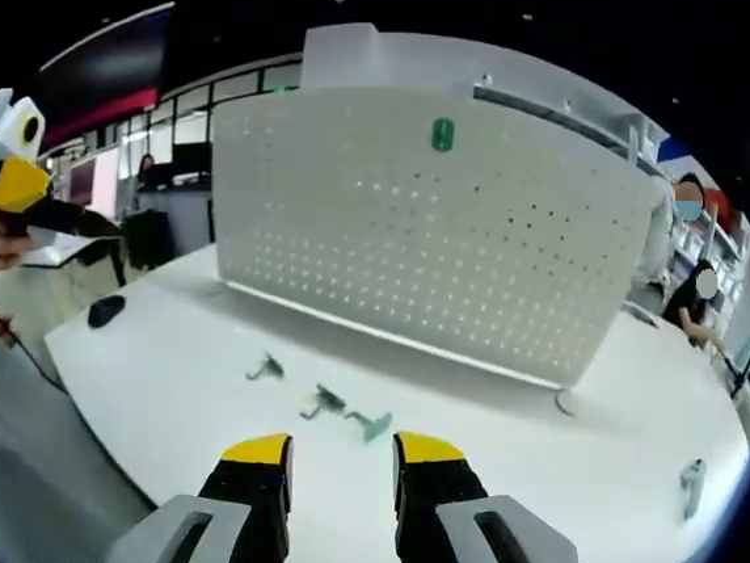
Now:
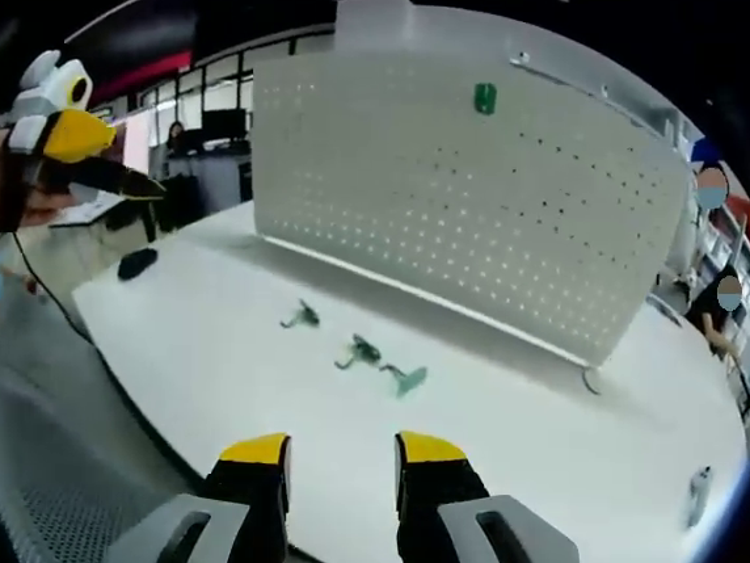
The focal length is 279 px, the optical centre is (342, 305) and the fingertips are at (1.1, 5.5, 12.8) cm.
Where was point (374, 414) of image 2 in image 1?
[342, 461]
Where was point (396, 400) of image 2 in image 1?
[363, 447]
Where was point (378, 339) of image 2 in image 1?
[342, 388]
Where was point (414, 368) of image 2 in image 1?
[380, 414]
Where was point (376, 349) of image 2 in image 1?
[341, 398]
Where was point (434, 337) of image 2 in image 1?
[399, 381]
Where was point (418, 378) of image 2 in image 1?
[385, 424]
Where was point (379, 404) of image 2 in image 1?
[346, 452]
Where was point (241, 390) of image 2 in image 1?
[210, 443]
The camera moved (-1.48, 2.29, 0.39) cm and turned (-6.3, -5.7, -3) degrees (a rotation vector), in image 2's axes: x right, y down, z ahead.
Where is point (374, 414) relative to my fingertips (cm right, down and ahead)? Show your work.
Same point in image 1: (342, 461)
Lens distortion: too large to triangulate
Depth by eye ≈ 26.5 cm
Right of the camera ≈ 3.3 cm
Down from the camera ≈ 10.9 cm
From the fingertips = (right, down, depth) - fingertips = (3.3, 10.9, 26.5) - (1.1, 5.5, 12.8) = (2.2, 5.4, 13.7) cm
Is that point where the fingertips would close? no
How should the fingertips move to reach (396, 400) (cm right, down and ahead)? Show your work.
Same point in image 1: (363, 447)
Lens distortion: too large to triangulate
Depth by eye ≈ 28.0 cm
Right of the camera ≈ 5.8 cm
Down from the camera ≈ 10.1 cm
From the fingertips = (right, down, depth) - fingertips = (5.8, 10.1, 28.0) - (1.1, 5.5, 12.8) = (4.7, 4.6, 15.2) cm
Is that point where the fingertips would close? no
